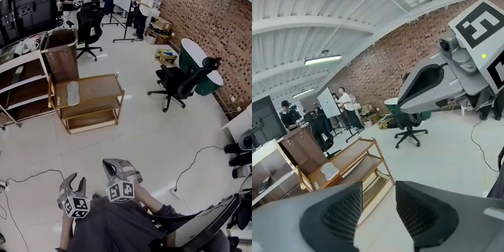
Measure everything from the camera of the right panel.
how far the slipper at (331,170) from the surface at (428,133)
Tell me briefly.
Around 1.74 metres.

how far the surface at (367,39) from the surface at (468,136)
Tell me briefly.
Around 3.47 metres.

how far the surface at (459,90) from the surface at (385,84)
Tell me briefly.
Around 3.28 metres.

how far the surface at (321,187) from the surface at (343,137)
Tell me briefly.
Around 3.04 metres.

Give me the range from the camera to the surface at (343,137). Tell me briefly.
3.54 metres, roughly.

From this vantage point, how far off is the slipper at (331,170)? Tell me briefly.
The slipper at (331,170) sits about 0.74 metres away.

